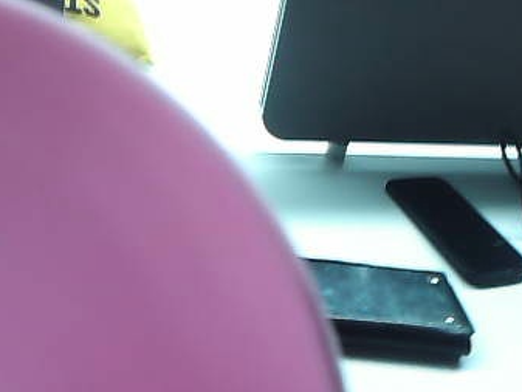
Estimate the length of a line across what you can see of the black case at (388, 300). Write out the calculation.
Actual size ≈ 7.6 cm
Opposite edges: (382, 357), (392, 268)
Size in the image = √((392 - 382)² + (357 - 268)²) = 90 px
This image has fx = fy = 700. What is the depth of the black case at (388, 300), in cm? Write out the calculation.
Depth = focal length · actual size / size in the image = 700 · 7.6 / 90 = 59.1 cm
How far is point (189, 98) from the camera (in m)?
0.84
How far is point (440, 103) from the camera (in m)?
0.78
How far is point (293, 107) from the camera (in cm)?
72.8
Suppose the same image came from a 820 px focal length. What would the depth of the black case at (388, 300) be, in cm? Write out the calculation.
Depth = focal length · actual size / size in the image = 820 · 7.6 / 90 = 69.2 cm
